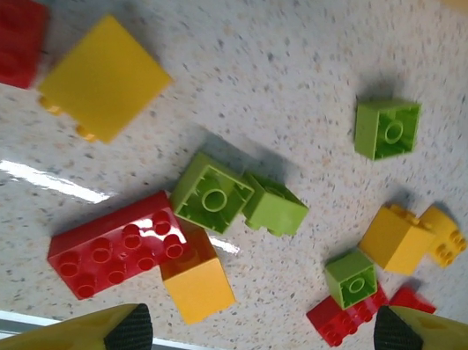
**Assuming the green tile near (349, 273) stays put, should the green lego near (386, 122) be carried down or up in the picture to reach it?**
down

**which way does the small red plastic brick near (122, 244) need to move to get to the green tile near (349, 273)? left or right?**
right

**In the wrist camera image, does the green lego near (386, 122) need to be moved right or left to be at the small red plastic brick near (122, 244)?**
left

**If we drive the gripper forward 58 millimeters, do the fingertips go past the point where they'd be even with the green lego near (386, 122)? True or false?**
false

